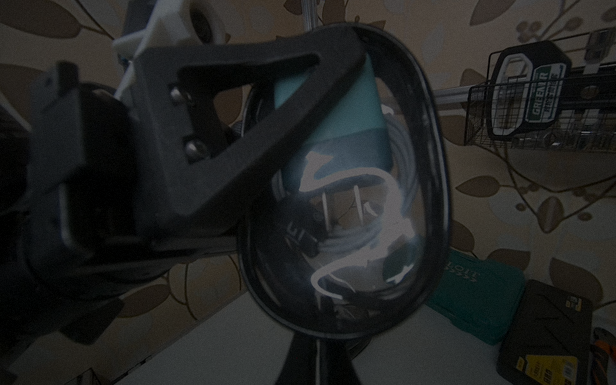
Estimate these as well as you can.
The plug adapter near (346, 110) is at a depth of 75 millimeters.
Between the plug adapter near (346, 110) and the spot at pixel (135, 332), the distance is 679 millimeters.
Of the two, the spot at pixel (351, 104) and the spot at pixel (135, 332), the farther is the spot at pixel (135, 332).
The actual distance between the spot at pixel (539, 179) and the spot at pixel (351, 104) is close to 570 millimeters.
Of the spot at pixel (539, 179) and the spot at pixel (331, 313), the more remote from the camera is the spot at pixel (539, 179).
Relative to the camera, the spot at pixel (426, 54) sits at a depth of 510 millimeters.
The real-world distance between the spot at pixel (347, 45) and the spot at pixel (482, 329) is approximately 511 millimeters.
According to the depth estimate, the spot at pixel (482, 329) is 385 millimeters from the camera.
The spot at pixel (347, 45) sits 73 millimeters from the camera.
